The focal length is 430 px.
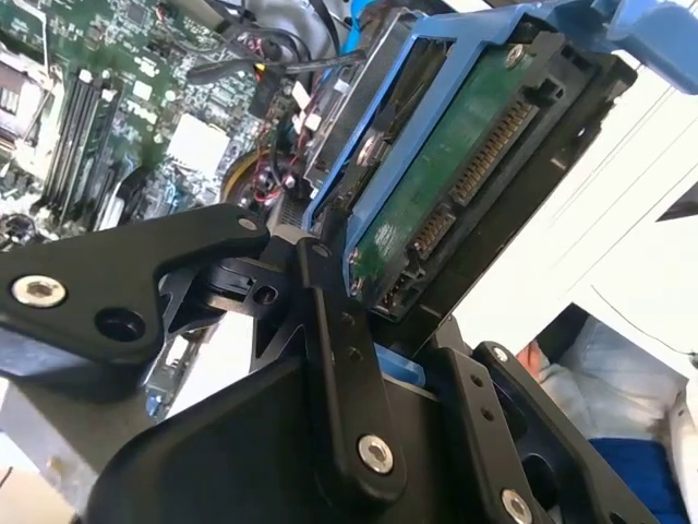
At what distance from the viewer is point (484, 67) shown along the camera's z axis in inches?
4.06

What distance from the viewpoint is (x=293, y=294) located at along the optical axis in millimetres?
103

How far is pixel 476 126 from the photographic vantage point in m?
0.098

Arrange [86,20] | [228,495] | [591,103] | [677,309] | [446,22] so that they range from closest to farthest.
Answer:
[228,495] < [591,103] < [446,22] < [86,20] < [677,309]

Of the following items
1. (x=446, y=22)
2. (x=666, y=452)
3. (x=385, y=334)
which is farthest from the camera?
(x=666, y=452)

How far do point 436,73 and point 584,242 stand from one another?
465mm

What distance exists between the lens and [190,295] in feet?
0.342

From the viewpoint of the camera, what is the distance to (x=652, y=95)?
0.413 metres

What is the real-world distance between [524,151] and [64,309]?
0.292ft

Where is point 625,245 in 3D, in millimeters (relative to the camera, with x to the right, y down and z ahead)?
(339, -18, 522)

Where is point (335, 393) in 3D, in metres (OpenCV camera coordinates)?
(-0.002, 0.022, 0.073)

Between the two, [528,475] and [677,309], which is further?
[677,309]

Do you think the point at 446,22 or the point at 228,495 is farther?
the point at 446,22

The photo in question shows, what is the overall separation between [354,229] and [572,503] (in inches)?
3.30

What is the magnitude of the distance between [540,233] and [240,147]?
1.141 feet

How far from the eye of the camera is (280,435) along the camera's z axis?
2.71 inches

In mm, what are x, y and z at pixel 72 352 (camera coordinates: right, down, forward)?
(-39, 13, 60)

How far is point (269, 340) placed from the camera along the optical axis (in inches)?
4.36

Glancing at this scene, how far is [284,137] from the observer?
1.200ft

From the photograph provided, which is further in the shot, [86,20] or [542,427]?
[86,20]

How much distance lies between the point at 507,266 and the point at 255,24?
1.247 ft

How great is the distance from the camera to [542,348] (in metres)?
1.048

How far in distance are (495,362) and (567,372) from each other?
100.2cm
